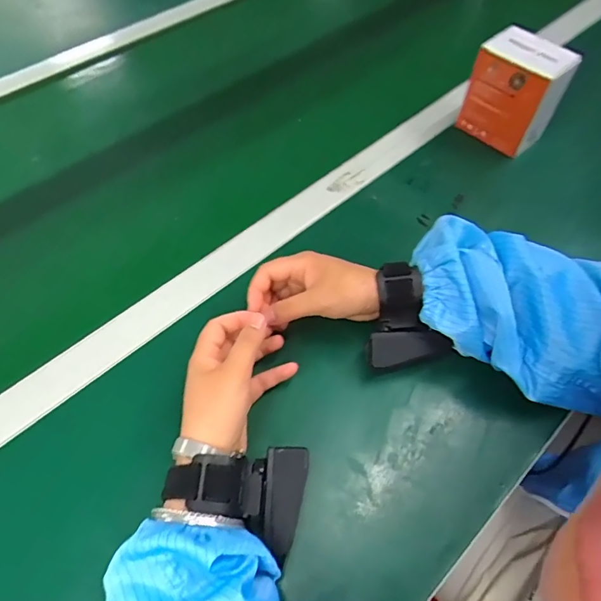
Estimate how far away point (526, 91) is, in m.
0.495
